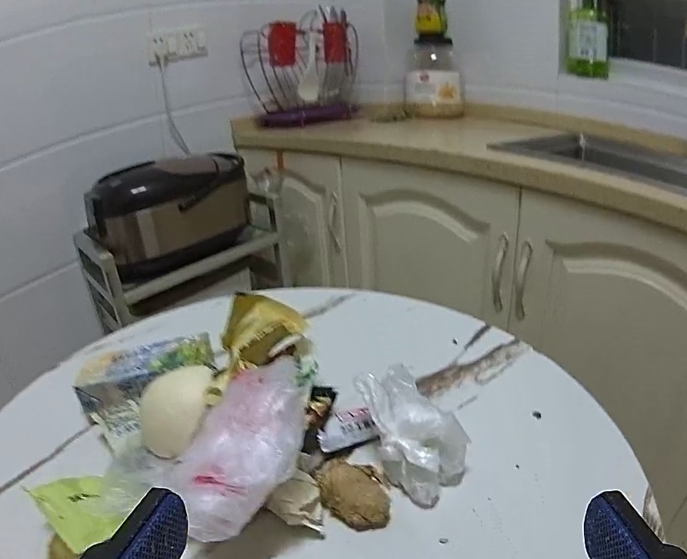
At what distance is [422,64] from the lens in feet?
3.965

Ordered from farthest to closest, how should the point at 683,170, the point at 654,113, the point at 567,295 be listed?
the point at 654,113 > the point at 683,170 > the point at 567,295

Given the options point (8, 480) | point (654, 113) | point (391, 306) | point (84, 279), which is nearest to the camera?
point (8, 480)

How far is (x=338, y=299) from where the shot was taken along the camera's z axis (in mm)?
494

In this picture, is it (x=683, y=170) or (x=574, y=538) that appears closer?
(x=574, y=538)

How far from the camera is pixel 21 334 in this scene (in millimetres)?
973

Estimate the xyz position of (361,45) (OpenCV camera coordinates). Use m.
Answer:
(0.038, -0.686, 1.267)

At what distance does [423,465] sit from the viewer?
24.5 cm

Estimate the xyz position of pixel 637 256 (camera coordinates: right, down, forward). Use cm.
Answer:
(40.0, -4.7, 56.8)

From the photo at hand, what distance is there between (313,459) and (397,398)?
0.071 meters

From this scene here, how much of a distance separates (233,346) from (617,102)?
3.615 feet

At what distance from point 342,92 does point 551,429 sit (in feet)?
3.883

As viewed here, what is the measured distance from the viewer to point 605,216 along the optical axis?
0.589m

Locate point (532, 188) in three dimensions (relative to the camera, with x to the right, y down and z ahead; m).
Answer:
(0.277, -0.144, 0.664)

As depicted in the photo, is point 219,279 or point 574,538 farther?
point 219,279

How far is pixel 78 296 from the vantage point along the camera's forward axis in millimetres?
1062

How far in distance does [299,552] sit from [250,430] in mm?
75

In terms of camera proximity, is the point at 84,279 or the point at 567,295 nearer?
the point at 567,295

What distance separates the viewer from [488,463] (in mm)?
274

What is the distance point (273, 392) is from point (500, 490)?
147 millimetres

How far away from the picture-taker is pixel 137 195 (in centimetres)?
85.8

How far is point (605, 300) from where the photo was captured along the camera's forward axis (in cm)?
62.8

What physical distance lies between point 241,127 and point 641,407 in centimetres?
113.4
